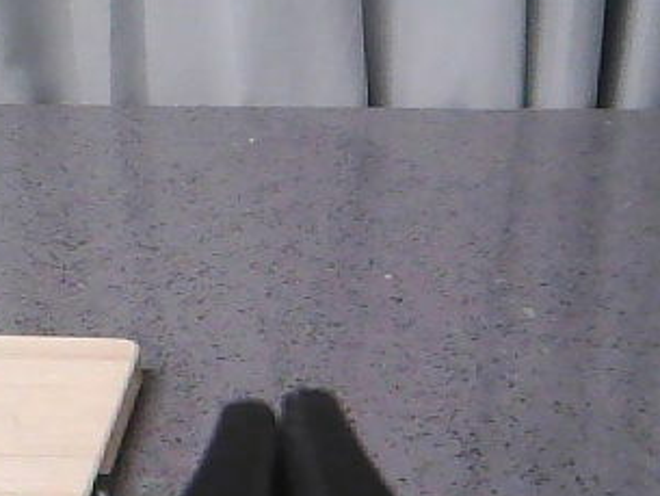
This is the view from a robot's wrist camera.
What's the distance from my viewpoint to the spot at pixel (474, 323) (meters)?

0.501 meters

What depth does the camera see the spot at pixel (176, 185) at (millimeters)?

635 millimeters

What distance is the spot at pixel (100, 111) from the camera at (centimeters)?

73.9 centimeters

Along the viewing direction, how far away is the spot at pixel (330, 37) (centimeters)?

73.2 centimeters

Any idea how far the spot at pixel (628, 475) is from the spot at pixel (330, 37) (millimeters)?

412 millimeters

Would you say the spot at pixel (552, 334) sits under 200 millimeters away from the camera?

no

